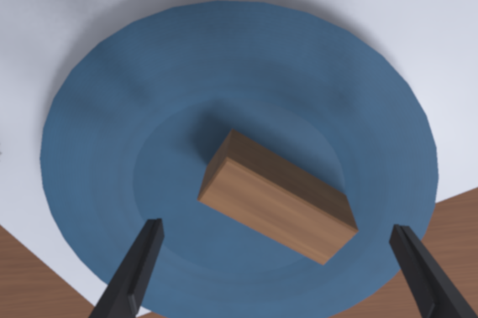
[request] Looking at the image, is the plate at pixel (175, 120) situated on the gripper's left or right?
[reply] left
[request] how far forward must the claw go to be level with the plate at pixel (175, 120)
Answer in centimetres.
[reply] 7.1
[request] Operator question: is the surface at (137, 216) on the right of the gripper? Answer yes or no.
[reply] No
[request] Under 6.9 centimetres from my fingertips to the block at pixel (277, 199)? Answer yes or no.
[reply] Yes
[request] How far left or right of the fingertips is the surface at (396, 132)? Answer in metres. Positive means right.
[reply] +0.068
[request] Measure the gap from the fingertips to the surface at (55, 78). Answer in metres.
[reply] 0.152
